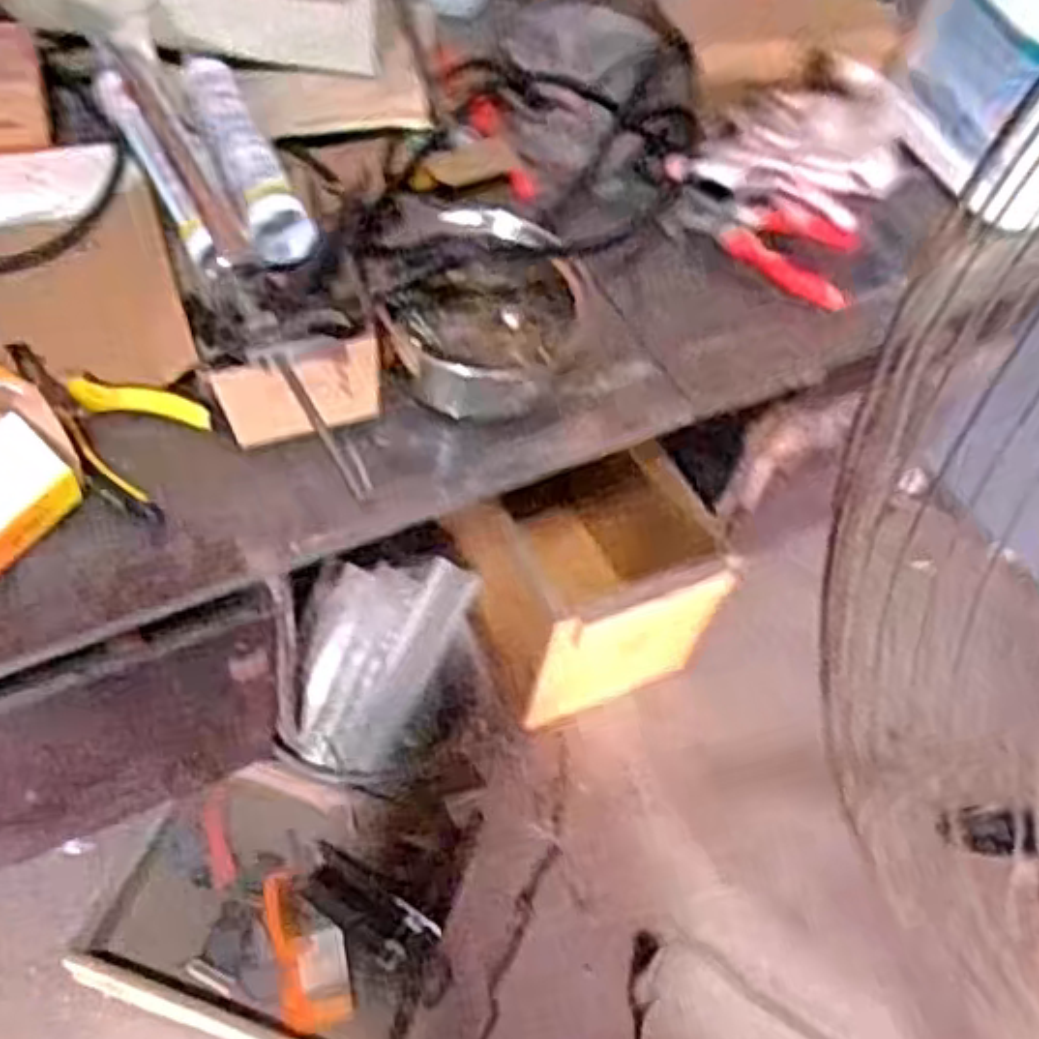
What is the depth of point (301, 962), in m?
1.361
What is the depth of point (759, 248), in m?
0.958
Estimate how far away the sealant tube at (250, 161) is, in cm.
90.2
